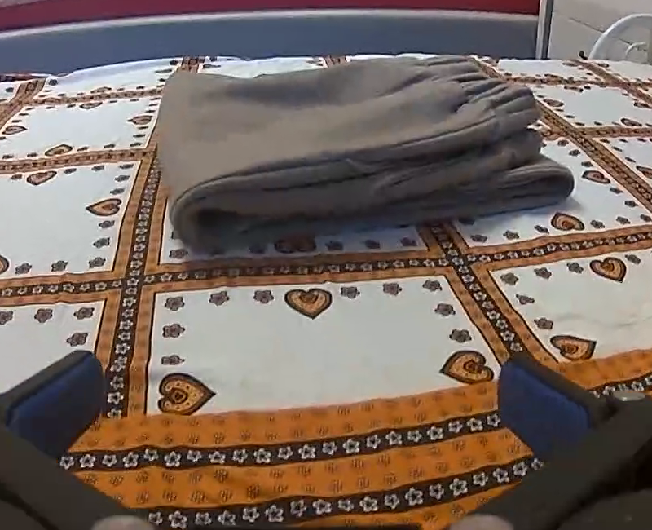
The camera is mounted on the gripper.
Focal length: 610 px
Is it the case that the spot at pixel (439, 458) is closer to the camera than the spot at pixel (1, 55)? True or false? Answer: true
Need to know the nearer one: the spot at pixel (243, 411) or the spot at pixel (411, 488). Use a full sentence. Answer: Between the spot at pixel (411, 488) and the spot at pixel (243, 411), the nearer to the camera turns out to be the spot at pixel (411, 488).
Tell me the distance from the camera to the spot at pixel (25, 53). In mm, please. Use a full sentence. Answer: The spot at pixel (25, 53) appears at a camera distance of 1127 mm.
Relative to the camera, is the spot at pixel (374, 307) farther off than the spot at pixel (128, 383)? True or false? Answer: true
